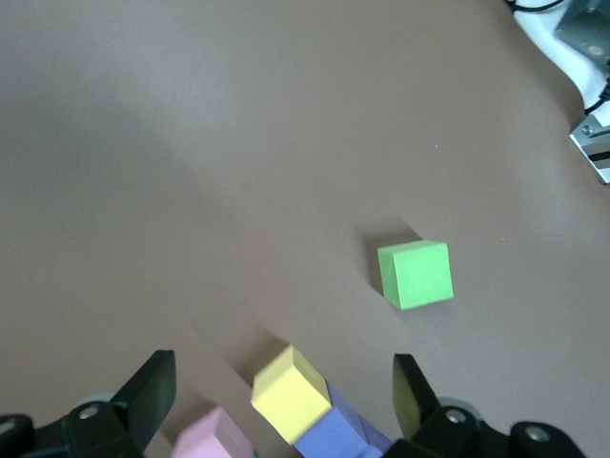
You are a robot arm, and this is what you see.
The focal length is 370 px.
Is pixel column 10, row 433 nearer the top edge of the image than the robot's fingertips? No.
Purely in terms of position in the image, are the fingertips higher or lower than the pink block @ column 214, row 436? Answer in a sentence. In the image, the fingertips appear higher than the pink block @ column 214, row 436.
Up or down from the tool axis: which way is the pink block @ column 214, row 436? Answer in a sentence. In the gripper's own frame, the vertical direction toward the pink block @ column 214, row 436 is down.
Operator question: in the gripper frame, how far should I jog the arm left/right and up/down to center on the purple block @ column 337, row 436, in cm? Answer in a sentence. The sideways and vertical offset from the gripper's axis to the purple block @ column 337, row 436 is 4.1 centimetres right and 16.7 centimetres down.
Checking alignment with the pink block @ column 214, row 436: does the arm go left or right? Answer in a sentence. To bring the tool in line with the pink block @ column 214, row 436, nudge it left.
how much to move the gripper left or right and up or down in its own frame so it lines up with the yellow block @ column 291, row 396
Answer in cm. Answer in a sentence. The in-plane displacement from the gripper axis to the yellow block @ column 291, row 396 amounts to 0.7 centimetres left and 12.2 centimetres down.
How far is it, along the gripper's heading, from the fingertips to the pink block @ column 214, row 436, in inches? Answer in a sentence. Depth-wise, along the approach, the pink block @ column 214, row 436 lies in front of the fingers by 7.9 inches.
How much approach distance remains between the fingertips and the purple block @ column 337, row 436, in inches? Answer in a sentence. Along the gripper's pointing direction, the purple block @ column 337, row 436 lies ahead of the fingertips by 8.0 inches.
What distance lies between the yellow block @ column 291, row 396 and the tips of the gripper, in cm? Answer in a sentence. Measured from the fingertips, the yellow block @ column 291, row 396 is 23.6 centimetres away.
